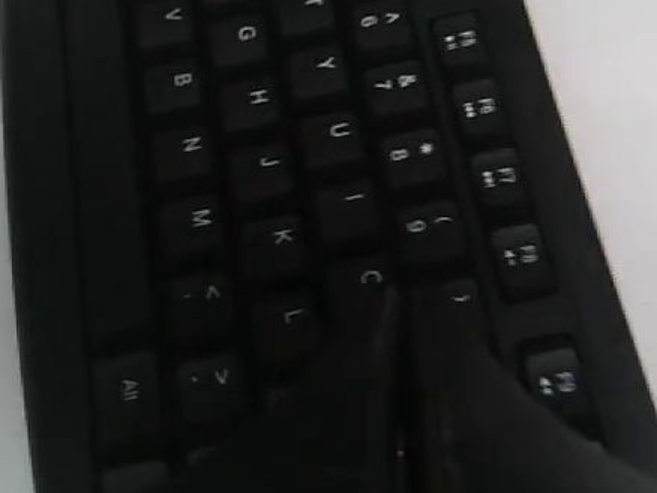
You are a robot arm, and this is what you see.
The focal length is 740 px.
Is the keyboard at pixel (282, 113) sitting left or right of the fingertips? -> left
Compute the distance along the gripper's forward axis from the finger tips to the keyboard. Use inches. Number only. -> 3.2
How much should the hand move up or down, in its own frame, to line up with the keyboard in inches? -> up 0.8
